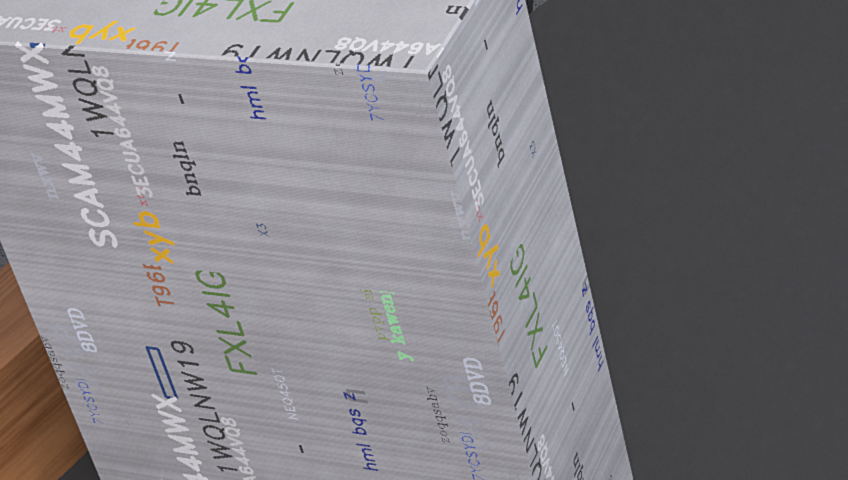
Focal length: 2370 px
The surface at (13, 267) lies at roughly 27.2 in from the camera.
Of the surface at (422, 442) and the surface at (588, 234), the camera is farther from the surface at (588, 234).
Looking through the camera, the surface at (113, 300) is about 26.9 in away.
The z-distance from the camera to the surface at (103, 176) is 25.5 in.
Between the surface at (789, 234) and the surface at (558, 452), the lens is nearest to the surface at (558, 452).
